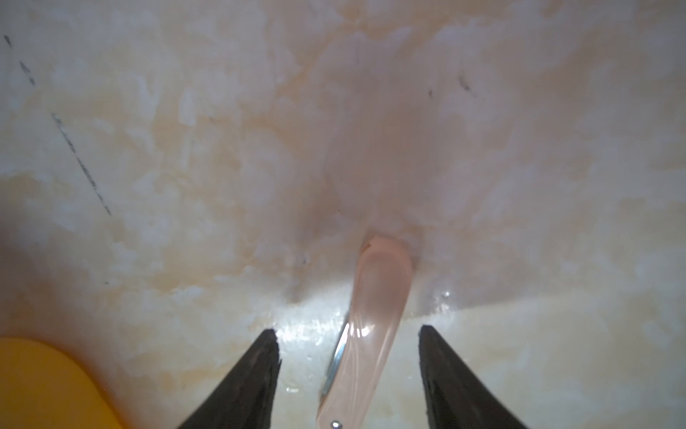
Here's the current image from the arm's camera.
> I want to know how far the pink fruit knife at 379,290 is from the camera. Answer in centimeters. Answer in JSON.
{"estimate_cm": 10.2}
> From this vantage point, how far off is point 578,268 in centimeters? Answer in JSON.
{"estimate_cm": 9.7}
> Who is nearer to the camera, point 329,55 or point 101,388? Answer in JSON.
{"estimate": "point 329,55"}
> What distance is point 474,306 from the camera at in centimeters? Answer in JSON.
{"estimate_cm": 10.5}
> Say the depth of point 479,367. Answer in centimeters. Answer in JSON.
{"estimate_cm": 11.1}
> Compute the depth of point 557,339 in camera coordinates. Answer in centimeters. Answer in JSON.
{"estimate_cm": 10.5}
